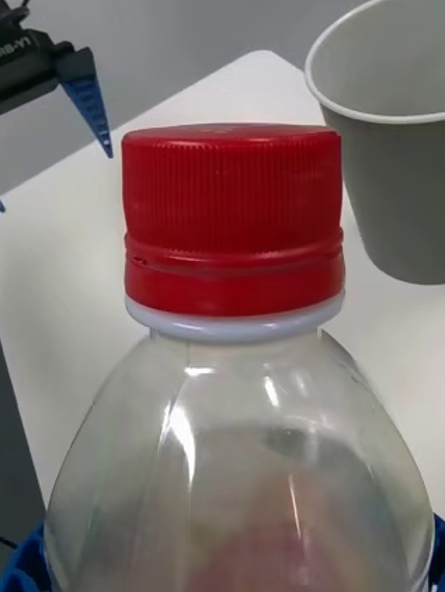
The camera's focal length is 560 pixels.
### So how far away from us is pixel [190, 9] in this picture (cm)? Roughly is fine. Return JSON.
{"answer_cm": 183}

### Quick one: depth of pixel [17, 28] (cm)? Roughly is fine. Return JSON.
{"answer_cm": 50}

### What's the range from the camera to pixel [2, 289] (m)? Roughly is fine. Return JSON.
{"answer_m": 0.81}

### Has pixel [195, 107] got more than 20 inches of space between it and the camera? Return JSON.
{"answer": true}

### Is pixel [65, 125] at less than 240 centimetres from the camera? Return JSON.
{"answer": true}

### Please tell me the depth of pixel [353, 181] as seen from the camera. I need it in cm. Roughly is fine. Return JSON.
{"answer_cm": 52}

